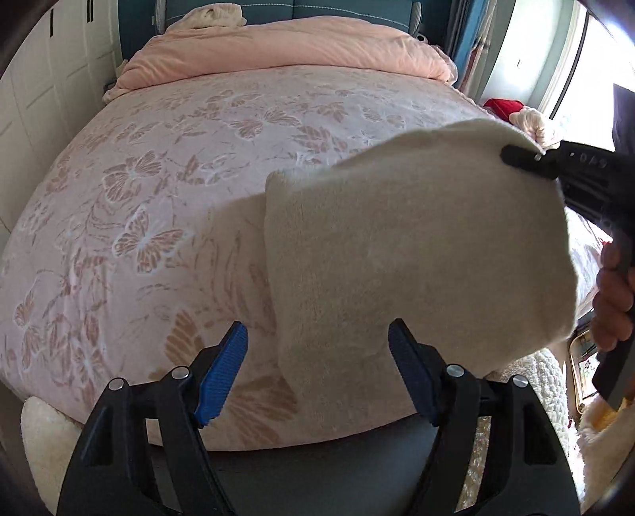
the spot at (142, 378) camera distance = 162 mm
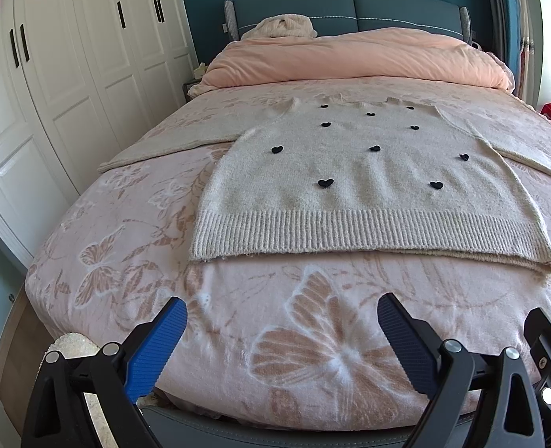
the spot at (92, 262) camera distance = 269 mm
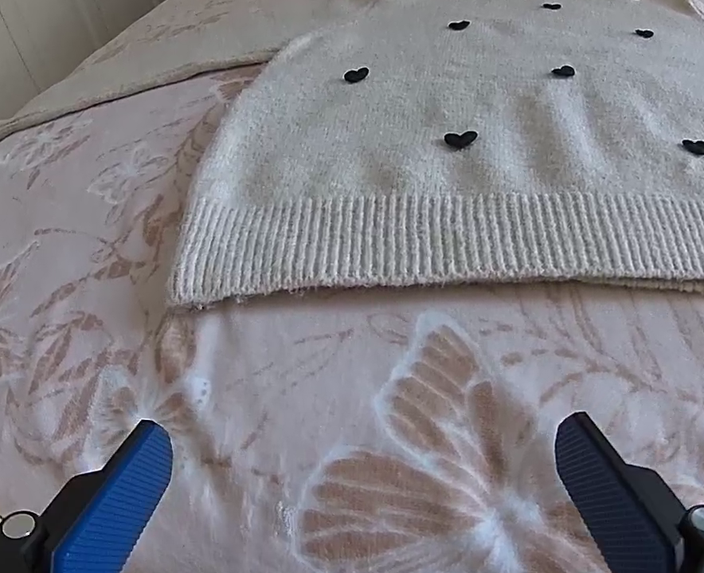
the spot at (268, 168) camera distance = 287 mm
